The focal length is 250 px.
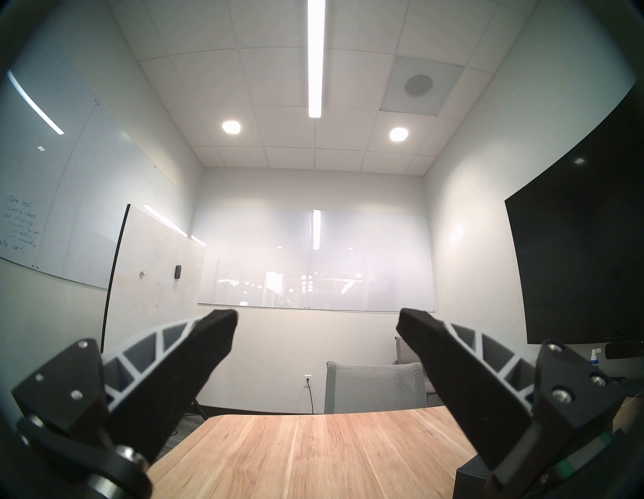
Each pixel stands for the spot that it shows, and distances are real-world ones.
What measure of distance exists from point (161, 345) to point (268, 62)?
235.6 cm

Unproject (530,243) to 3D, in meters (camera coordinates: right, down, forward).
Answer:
(1.279, -0.029, 1.318)

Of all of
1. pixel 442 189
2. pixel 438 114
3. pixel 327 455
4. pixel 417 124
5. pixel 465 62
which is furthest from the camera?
pixel 442 189

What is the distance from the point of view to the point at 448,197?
2.60 metres

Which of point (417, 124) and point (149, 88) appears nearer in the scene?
point (149, 88)

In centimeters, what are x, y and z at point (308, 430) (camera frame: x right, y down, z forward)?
(-3.7, 59.2, 73.0)

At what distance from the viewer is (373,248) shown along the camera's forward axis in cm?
297.8

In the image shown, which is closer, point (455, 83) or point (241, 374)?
point (455, 83)

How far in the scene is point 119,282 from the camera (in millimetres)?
1489

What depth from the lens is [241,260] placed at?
9.566ft

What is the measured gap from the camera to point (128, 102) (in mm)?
1689

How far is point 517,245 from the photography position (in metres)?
1.43

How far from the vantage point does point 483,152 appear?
196.1 centimetres

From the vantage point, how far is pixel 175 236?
211.4 cm

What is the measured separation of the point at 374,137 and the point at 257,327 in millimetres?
2491

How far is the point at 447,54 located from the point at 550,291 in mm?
1827

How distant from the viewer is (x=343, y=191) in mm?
3208

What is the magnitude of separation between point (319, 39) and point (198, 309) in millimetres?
2854

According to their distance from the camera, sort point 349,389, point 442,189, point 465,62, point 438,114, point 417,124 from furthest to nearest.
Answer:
point 442,189, point 417,124, point 438,114, point 465,62, point 349,389

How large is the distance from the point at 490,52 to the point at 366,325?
2781 mm

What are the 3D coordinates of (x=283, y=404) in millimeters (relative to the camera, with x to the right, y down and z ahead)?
(-392, 1672, 2459)

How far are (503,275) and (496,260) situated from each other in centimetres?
13.5

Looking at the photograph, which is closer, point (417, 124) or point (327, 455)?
point (327, 455)
